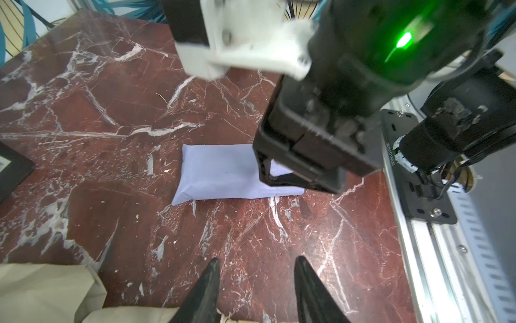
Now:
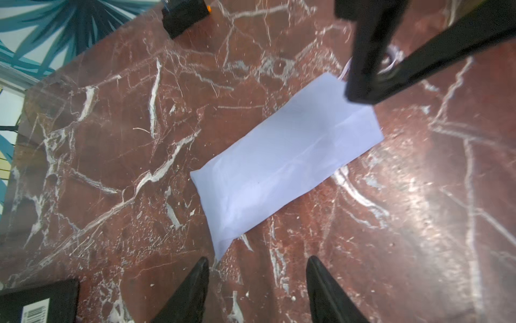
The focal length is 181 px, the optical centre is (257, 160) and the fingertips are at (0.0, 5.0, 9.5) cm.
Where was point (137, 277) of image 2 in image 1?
[93, 190]
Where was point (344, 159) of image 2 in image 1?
[280, 191]
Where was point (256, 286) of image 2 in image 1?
[184, 239]
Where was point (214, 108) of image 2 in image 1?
[221, 118]
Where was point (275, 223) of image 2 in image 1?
[219, 207]
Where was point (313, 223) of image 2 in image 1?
[243, 219]
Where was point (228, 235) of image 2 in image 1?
[182, 197]
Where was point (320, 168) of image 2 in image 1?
[264, 190]
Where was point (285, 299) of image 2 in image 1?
[199, 257]
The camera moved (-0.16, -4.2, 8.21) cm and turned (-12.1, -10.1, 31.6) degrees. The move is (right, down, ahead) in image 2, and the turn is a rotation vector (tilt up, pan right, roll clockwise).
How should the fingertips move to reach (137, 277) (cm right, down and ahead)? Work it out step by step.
Same point in image 1: (93, 190)
Lens distortion: small, but non-square pixels can throw off triangulation
Estimated depth ≈ 20.4 cm
Right of the camera ≈ -13.6 cm
Down from the camera ≈ 12.3 cm
Offset = (right, down, depth) - fingertips = (-13.6, 12.3, 20.4) - (0.0, 5.0, 9.5) = (-13.6, 7.3, 10.9) cm
Between the fingers? no
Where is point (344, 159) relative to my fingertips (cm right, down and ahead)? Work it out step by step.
Same point in image 1: (280, 191)
Lens distortion: small
Without the rotation = (280, 191) rotated by (12.1, 10.1, -31.6) degrees = (315, 129)
Shift in y = 129 - 159 = -30 px
Pixels from centre = 129 - 160 = -31 px
Depth = (focal length × move down - pixels from centre × move ahead) / shift = (181 × (-4.2) - (-31) × 8.21) / (-30) = (-760.2 - (-254.51)) / (-30) = -505.69 / (-30) = 16.9 cm
Right of the camera = (x - centre x) × depth / focal length = (344 - 257) × 16.9 / 181 = 8.1 cm
Down from the camera = (y - centre y) × depth / focal length = (159 - 160) × 16.9 / 181 = -0.1 cm
Offset = (right, down, depth) - fingertips = (8.1, -0.1, 16.9) - (0.0, 5.0, 9.5) = (8.1, -5.1, 7.4) cm
Between the fingers? no
